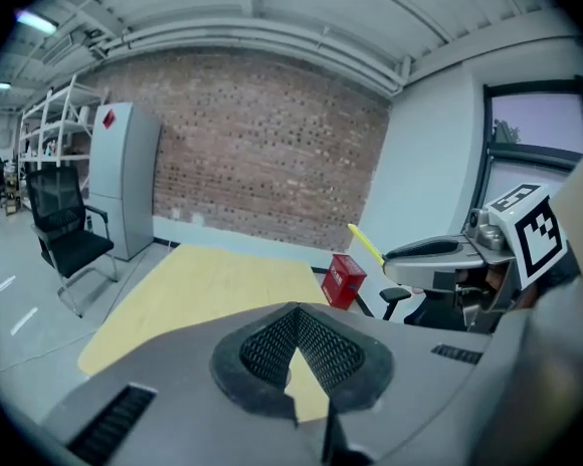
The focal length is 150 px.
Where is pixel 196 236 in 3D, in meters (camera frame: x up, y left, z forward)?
(-0.047, 1.144, 1.662)

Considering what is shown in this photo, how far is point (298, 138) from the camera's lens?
1431 millimetres

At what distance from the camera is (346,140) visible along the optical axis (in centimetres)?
148.8

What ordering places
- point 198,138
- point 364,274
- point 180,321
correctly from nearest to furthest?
point 180,321 → point 364,274 → point 198,138

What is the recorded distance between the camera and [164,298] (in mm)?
312

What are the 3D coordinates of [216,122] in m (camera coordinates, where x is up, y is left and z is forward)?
(1.138, 0.779, 1.256)

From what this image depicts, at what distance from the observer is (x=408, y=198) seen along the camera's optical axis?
1157mm

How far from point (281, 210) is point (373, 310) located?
1.464 m

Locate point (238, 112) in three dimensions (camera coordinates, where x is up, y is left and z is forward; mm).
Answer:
(1222, 547, 1254)

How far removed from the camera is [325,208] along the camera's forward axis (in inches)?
68.98

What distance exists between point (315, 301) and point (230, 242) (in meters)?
1.521

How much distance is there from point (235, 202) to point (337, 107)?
155.3 centimetres

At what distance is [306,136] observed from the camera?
1.433 meters

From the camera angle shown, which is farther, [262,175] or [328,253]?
[328,253]

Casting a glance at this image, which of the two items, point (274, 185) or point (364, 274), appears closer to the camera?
point (364, 274)

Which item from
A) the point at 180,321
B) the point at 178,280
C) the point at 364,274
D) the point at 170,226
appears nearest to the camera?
the point at 180,321

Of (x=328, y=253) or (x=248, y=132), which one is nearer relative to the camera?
(x=248, y=132)

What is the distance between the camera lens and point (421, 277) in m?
0.110

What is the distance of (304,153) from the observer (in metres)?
1.497

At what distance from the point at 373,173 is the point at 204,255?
1.942 metres

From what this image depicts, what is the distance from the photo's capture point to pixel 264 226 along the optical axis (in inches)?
68.31

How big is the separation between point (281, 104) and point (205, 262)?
1.639m

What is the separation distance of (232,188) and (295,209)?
0.727m
